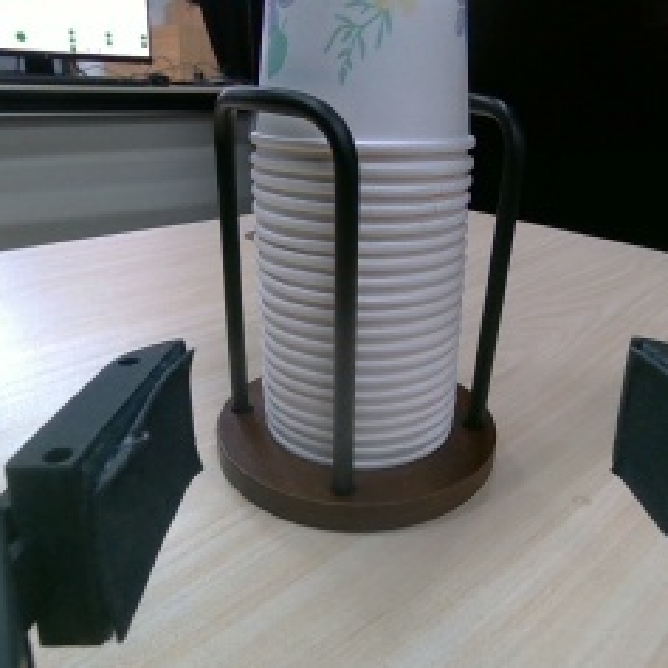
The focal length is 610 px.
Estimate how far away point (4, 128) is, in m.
1.443
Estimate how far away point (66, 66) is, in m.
1.778
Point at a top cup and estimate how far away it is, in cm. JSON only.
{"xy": [362, 52], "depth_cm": 16.3}
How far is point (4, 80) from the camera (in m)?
1.448
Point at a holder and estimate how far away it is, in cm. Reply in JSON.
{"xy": [345, 500], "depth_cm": 19.5}
